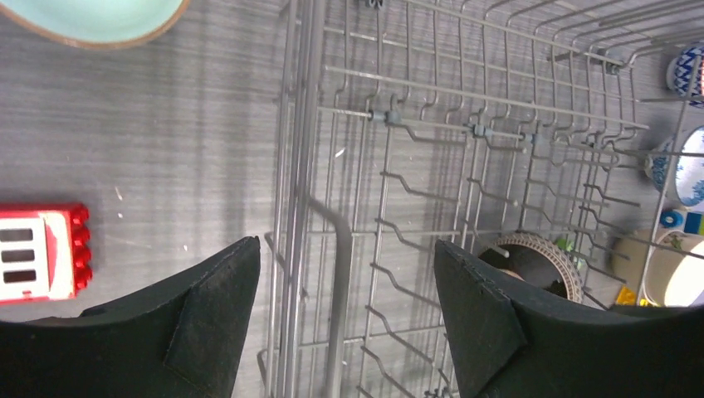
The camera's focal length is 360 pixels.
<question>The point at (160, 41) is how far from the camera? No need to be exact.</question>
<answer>271 mm</answer>
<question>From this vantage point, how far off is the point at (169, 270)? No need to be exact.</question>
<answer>304 mm</answer>
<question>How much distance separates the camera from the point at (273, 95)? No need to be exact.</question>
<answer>312 mm</answer>
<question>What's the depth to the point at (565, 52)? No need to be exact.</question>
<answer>443 mm</answer>
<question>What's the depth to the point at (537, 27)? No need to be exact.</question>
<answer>415 mm</answer>
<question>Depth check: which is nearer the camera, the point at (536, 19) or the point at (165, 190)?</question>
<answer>the point at (165, 190)</answer>
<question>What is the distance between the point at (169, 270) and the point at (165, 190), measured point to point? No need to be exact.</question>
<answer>69 mm</answer>
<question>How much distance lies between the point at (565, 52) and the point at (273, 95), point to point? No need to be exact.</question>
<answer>372 mm</answer>
